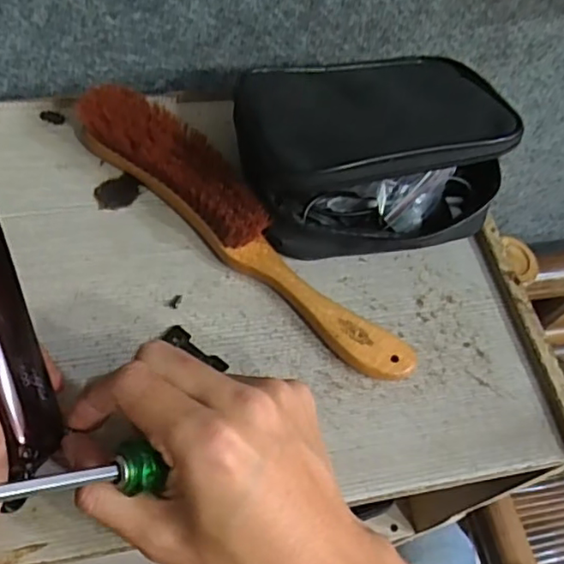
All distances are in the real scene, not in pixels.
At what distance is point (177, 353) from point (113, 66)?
0.912 ft

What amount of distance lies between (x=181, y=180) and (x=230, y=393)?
0.512 feet

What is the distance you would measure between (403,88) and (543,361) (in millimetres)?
190

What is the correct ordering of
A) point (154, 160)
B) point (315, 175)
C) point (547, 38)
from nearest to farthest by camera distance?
point (315, 175) < point (154, 160) < point (547, 38)

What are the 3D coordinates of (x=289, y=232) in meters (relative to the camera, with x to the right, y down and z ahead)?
(0.005, -0.030, 0.369)

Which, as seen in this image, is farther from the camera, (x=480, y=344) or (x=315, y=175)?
(x=480, y=344)

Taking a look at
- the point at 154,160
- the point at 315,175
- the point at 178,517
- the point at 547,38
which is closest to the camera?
the point at 178,517

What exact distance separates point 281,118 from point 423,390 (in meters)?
0.180

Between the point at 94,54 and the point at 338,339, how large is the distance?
280 mm

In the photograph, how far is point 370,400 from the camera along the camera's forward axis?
344 mm

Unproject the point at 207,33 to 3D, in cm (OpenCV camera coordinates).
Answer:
(-5.5, -18.5, 44.5)

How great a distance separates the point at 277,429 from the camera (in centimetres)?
25.6

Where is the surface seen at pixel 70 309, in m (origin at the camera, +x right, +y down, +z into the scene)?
(-0.123, 0.016, 0.348)

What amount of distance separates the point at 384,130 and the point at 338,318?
0.111m

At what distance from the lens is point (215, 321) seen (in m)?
0.357

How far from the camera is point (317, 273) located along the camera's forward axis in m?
0.384

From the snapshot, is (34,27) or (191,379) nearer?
(191,379)

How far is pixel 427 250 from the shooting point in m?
0.401

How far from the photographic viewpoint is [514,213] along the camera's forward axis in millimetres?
754

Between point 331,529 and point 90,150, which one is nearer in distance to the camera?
point 331,529

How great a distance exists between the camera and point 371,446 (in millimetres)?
327

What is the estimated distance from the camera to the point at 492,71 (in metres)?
0.539

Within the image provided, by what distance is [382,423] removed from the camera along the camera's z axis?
0.336 meters
